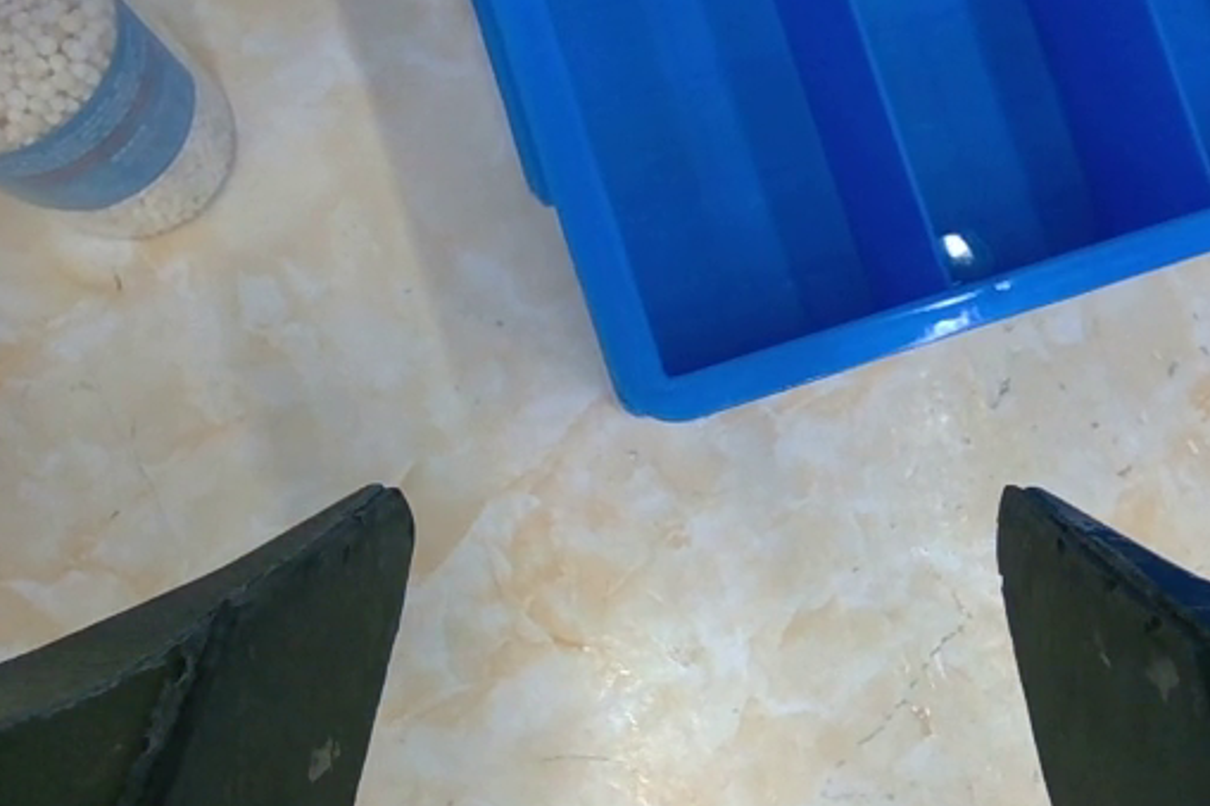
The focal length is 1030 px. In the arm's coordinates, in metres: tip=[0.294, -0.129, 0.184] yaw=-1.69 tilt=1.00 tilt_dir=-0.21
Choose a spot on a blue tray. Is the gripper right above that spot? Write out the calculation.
Blue tray: at (854, 155)
Spot straight below the gripper: (621, 511)
Offset right in the picture ≈ 0.064 m
Offset up in the picture ≈ 0.103 m
Picture right, in the arm's axes = (cos(yaw), sin(yaw)) = (cos(-1.69), sin(-1.69)) = (-0.119, -0.993)
Picture up, in the arm's axes = (-sin(yaw), cos(yaw)) = (0.993, -0.119)
Move = offset right * picture right + offset up * picture up = 0.064 * (-0.119, -0.993) + 0.103 * (0.993, -0.119) = (0.095, -0.076) m
Goal = tip + move = (0.294, -0.129) + (0.095, -0.076) = (0.389, -0.205) m
Distance to move = sqrt(0.095^2 + (-0.076)^2) = 0.122 m
Lined up (within 0.02 m)? 0.122 >= 0.02, so no
